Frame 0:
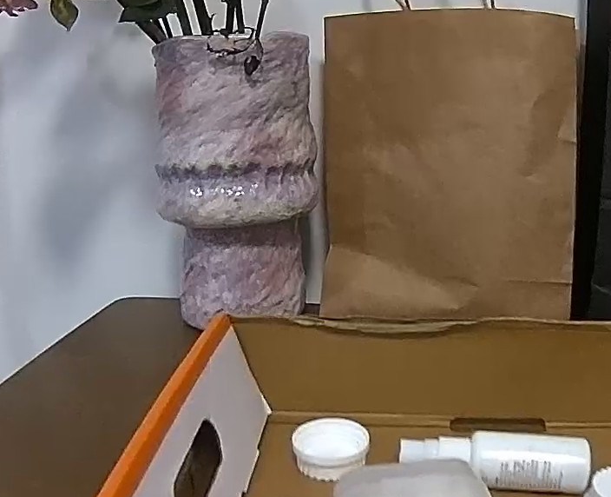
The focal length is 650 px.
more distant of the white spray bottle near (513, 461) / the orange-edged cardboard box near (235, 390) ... The orange-edged cardboard box.
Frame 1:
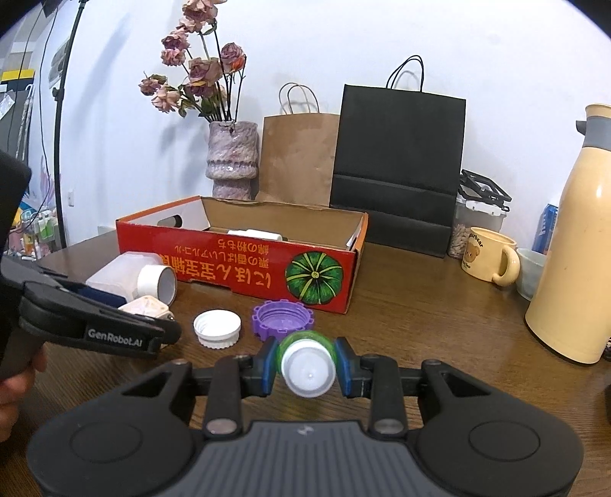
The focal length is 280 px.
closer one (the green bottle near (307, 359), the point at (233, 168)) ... The green bottle near (307, 359).
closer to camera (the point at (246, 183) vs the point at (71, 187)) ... The point at (246, 183).
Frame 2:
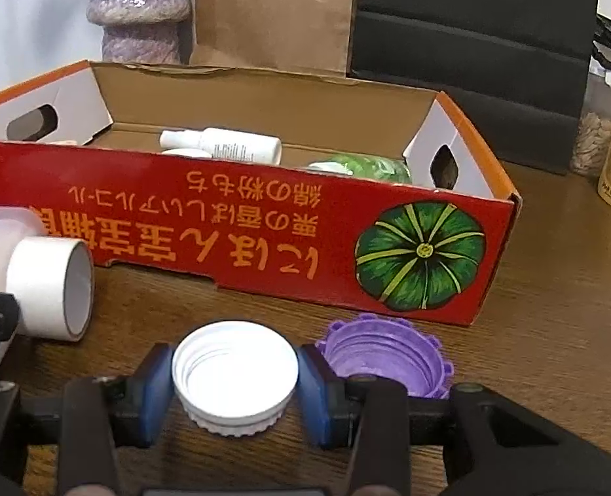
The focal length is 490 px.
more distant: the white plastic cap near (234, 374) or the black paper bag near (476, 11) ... The black paper bag.
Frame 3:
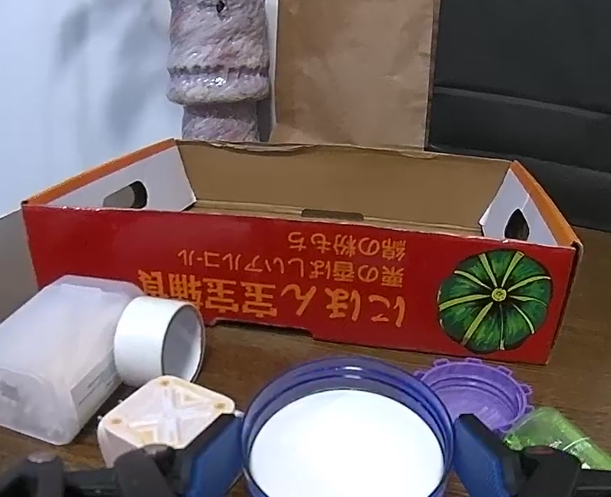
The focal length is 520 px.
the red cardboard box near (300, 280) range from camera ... 274mm.
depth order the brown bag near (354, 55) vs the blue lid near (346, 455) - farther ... The brown bag.
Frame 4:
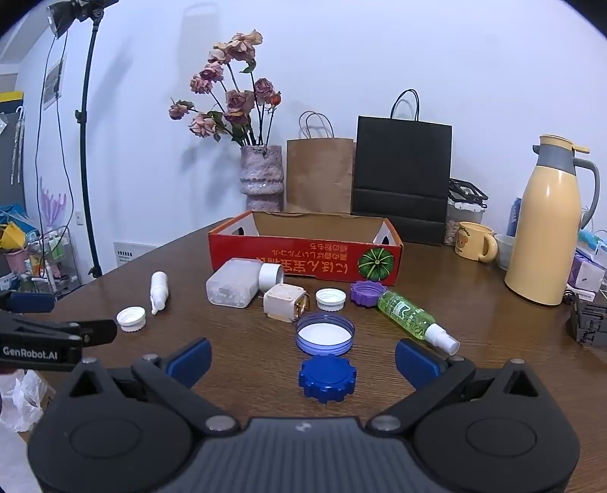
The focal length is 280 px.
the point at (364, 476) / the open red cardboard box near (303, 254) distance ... 427mm.
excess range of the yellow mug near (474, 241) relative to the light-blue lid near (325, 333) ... 266mm.
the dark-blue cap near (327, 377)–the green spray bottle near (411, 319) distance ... 140mm.
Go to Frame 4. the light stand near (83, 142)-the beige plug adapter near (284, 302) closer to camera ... The beige plug adapter.
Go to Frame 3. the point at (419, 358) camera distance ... 271mm.
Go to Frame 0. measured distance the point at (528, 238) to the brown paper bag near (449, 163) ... 86mm.
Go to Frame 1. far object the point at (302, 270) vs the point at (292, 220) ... The point at (292, 220).
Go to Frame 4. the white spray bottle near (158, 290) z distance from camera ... 371mm.
